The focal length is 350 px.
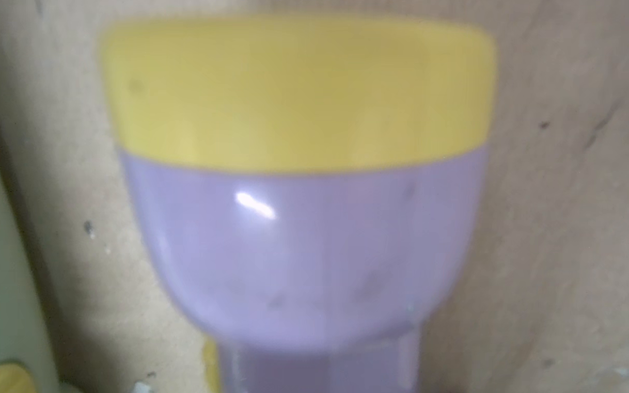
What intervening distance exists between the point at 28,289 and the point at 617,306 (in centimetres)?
13.4

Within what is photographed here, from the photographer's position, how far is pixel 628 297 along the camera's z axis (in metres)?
0.069

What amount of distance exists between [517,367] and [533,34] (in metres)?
0.072

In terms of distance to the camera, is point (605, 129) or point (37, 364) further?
point (37, 364)

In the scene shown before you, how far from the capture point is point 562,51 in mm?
60

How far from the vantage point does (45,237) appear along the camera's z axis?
0.093m

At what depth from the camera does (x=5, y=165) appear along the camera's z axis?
0.089m

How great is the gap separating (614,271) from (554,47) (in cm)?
4.8

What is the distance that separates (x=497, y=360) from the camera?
8.0 cm

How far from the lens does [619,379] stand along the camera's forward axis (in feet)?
0.246

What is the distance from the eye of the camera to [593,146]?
0.063 meters

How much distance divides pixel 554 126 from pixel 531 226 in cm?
2.0

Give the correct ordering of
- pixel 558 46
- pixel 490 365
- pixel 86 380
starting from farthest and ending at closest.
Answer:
pixel 86 380
pixel 490 365
pixel 558 46

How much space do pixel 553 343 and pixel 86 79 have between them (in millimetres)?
118

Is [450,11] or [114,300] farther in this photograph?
[114,300]

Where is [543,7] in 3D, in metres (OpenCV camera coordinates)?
(0.040, -0.031, 0.059)

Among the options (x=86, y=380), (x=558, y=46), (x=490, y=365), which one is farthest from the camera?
(x=86, y=380)

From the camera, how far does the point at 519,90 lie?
0.063m

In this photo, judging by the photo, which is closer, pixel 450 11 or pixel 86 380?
pixel 450 11

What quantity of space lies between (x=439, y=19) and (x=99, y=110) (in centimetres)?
7.0

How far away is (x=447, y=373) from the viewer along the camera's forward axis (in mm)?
84

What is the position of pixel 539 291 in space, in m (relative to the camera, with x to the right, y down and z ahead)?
(0.052, 0.020, 0.073)

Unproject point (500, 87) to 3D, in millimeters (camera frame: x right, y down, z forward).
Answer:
(36, -19, 64)
